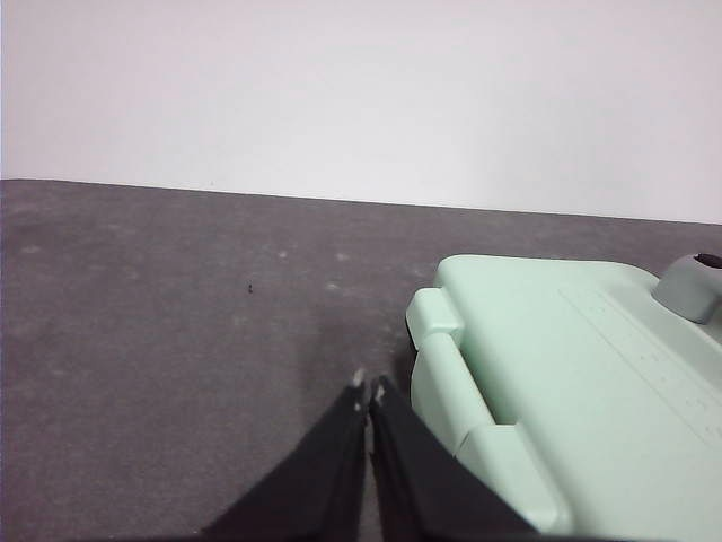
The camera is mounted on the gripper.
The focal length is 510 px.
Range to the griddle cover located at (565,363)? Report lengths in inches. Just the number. 10.0
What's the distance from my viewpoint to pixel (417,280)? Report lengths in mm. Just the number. 528
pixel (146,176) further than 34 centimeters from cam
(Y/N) Y
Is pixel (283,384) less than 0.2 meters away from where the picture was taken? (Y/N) N
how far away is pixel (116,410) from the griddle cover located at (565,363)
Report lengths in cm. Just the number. 26.0
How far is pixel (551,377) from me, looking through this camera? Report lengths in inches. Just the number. 9.5
